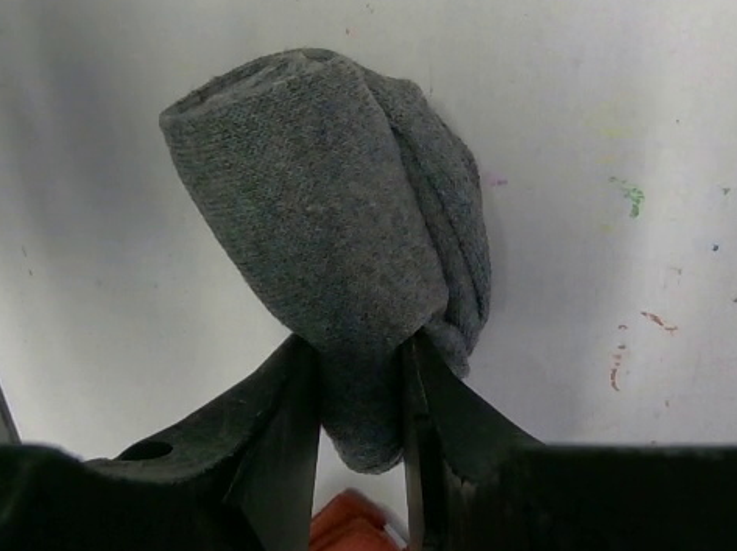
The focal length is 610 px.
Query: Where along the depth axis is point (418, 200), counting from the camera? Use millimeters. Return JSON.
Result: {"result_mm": 128}
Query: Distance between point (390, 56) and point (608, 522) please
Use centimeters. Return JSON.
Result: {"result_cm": 12.2}
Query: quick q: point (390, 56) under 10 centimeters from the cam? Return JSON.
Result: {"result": false}
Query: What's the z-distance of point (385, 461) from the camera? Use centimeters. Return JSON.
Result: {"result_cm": 14.0}
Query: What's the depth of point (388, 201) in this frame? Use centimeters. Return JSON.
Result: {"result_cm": 12.1}
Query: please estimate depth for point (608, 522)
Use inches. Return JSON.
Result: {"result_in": 1.2}
